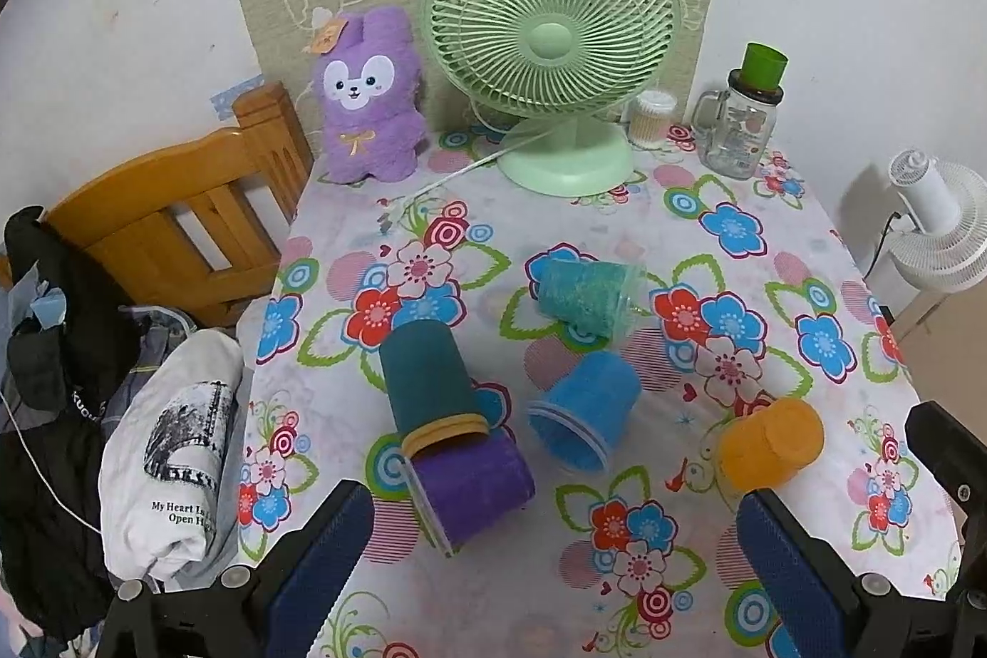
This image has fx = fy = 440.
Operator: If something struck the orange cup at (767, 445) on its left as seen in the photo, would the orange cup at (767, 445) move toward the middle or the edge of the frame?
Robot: The edge.
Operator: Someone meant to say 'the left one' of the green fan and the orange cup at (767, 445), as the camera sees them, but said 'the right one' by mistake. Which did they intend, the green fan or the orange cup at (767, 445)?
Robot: The green fan.
